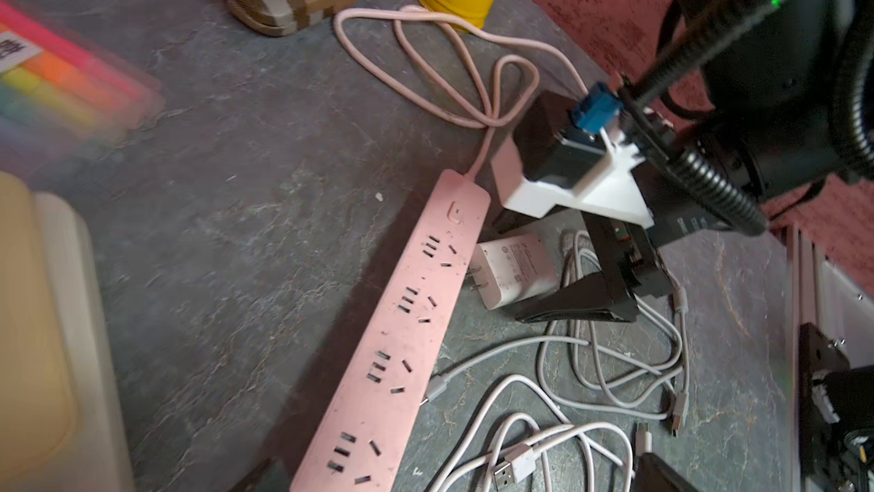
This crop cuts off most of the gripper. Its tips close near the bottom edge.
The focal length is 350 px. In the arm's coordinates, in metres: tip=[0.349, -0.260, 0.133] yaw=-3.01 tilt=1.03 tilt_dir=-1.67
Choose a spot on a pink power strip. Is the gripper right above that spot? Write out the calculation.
Pink power strip: at (346, 473)
Spot straight below the gripper: (388, 480)
Gap right in the image ≈ -0.021 m
Gap up in the image ≈ 0.003 m
Image right, in the arm's axes = (cos(yaw), sin(yaw)) = (cos(-3.01), sin(-3.01)) = (-0.991, -0.131)
Image up, in the arm's axes = (-sin(yaw), cos(yaw)) = (0.131, -0.991)
Move = gap right × image right + gap up × image up = -0.021 × (-0.991, -0.131) + 0.003 × (0.131, -0.991) = (0.021, 0.000) m
New position = tip + move = (0.349, -0.260) + (0.021, 0.000) = (0.370, -0.260) m
Length of the move = √(0.021² + 0.000²) = 0.021 m
Lined up (within 0.02 m)? 0.021 ≥ 0.02, so no
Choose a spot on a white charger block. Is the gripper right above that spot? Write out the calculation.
White charger block: at (513, 271)
Spot straight below the gripper: (388, 480)
Gap right in the image ≈ 0.083 m
Gap up in the image ≈ 0.128 m
Image right, in the arm's axes = (cos(yaw), sin(yaw)) = (cos(-3.01), sin(-3.01)) = (-0.991, -0.131)
Image up, in the arm's axes = (-sin(yaw), cos(yaw)) = (0.131, -0.991)
Move = gap right × image right + gap up × image up = 0.083 × (-0.991, -0.131) + 0.128 × (0.131, -0.991) = (-0.065, -0.138) m
New position = tip + move = (0.349, -0.260) + (-0.065, -0.138) = (0.284, -0.398) m
Length of the move = √((-0.065)² + (-0.138)²) = 0.153 m
Lined up (within 0.02 m)? 0.153 ≥ 0.02, so no
